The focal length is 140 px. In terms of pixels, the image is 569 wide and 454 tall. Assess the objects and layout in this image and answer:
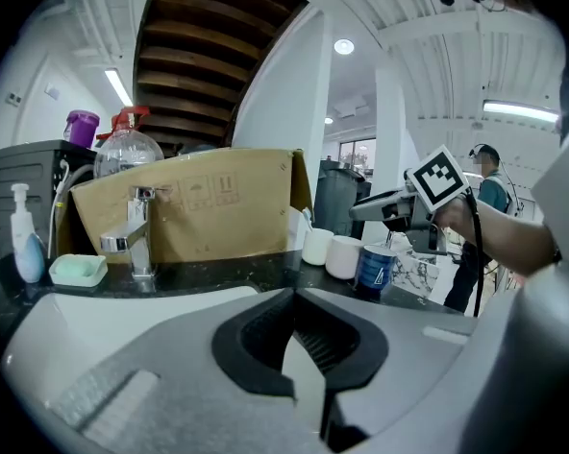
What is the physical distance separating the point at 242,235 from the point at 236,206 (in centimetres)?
8.1

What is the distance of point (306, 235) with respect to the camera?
0.407m

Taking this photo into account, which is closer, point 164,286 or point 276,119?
point 164,286

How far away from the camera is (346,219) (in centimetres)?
109.7

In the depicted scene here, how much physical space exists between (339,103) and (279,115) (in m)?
3.612

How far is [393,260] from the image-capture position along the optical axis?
25.3 cm

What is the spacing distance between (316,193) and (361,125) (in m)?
3.757

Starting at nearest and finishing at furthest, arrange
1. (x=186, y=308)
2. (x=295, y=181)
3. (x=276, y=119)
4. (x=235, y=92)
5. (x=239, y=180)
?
(x=186, y=308), (x=239, y=180), (x=295, y=181), (x=276, y=119), (x=235, y=92)

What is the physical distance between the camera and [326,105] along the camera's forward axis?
661mm

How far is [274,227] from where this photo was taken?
16.11 inches

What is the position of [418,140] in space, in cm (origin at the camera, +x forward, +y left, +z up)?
(196.8, -270.4, 173.0)

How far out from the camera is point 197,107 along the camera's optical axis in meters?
1.252

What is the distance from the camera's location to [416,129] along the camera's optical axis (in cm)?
184.0

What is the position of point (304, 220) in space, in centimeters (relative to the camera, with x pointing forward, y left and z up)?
(77.8, -10.6, 3.6)

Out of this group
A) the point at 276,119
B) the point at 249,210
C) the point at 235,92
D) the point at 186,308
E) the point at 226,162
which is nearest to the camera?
the point at 186,308

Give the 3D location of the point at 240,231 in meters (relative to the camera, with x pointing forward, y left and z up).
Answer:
(0.361, 0.110, -0.013)

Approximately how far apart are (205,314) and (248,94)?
2452mm

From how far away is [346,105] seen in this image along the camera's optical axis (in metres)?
2.955

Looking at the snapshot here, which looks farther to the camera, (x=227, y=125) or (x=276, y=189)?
(x=227, y=125)

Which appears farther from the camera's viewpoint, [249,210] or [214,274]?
[249,210]

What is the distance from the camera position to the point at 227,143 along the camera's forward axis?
1.923m

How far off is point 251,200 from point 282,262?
0.608 feet

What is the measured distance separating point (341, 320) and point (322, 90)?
1020 mm
